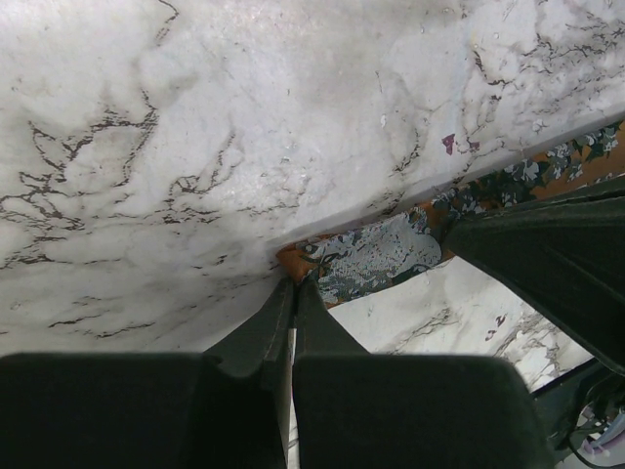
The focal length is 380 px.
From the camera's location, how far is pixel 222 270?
0.14 metres

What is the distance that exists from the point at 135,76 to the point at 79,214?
4.2cm

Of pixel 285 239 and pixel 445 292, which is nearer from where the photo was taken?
pixel 285 239

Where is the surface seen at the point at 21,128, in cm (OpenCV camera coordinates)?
(-7.4, -2.8, 9.5)

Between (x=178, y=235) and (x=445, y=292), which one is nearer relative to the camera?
(x=178, y=235)

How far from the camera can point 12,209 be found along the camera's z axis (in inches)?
3.92

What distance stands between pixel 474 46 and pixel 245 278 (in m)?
0.13

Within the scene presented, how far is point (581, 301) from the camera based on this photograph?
0.459 ft

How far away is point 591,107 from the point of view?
210mm

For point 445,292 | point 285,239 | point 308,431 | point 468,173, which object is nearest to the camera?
point 308,431

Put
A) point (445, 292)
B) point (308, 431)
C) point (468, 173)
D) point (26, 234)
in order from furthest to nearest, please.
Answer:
point (445, 292) > point (468, 173) > point (26, 234) > point (308, 431)

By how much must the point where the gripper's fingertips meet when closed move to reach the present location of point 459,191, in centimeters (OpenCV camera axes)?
(7.0, -4.0, 2.0)

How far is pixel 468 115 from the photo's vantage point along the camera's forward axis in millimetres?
167

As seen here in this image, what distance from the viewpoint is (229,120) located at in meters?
0.12

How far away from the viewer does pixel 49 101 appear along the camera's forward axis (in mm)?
95

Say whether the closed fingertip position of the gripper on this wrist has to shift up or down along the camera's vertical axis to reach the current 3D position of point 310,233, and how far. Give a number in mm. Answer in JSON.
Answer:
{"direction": "up", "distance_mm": 21}

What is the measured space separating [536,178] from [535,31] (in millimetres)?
66

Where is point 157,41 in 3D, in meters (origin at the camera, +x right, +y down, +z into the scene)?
(-0.043, -0.053, 0.102)

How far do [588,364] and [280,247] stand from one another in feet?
1.20

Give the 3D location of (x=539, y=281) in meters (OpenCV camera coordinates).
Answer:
(0.087, 0.017, 0.147)

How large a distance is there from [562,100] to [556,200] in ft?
0.28

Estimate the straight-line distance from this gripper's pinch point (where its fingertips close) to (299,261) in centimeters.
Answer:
1.4

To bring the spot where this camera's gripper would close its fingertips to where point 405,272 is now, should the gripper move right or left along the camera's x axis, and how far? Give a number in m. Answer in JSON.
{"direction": "right", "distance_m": 0.046}

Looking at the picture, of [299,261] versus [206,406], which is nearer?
[206,406]

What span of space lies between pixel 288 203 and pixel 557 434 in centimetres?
40.3

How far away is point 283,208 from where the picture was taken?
139 mm

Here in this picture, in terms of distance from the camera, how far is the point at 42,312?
0.11 meters
